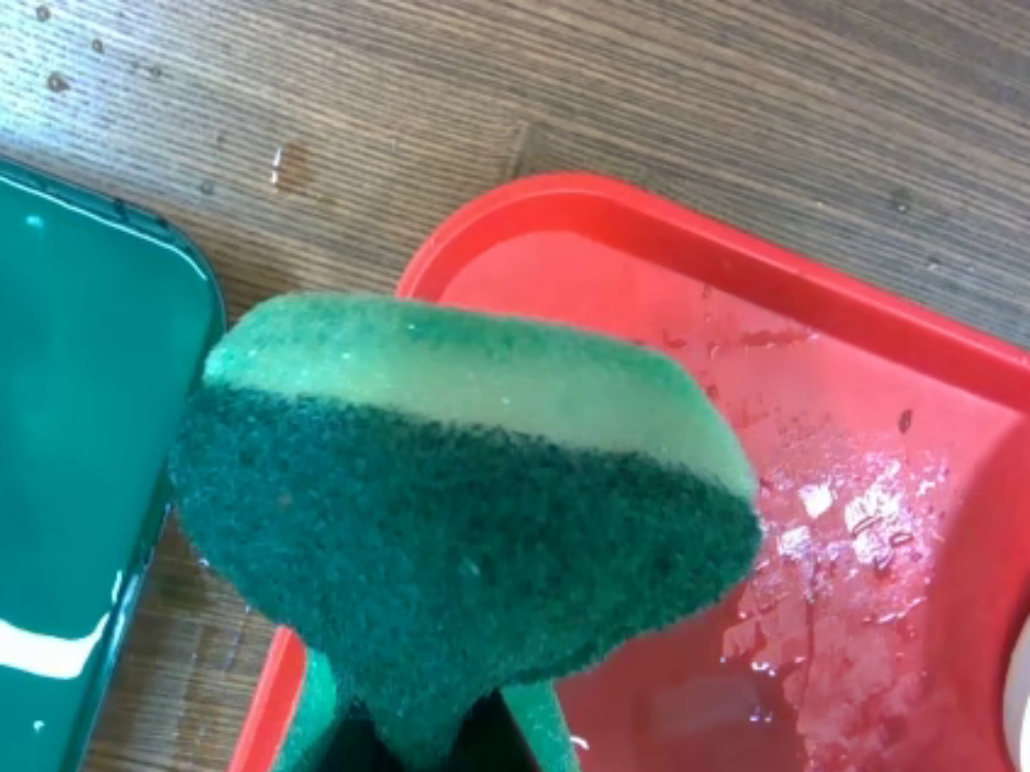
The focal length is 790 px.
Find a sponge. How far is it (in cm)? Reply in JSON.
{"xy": [463, 476], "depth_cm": 7.0}
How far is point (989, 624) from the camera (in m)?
0.273
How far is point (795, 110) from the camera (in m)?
0.222
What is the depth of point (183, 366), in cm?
21.8
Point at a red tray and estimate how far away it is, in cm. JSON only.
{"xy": [787, 726], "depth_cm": 27.4}
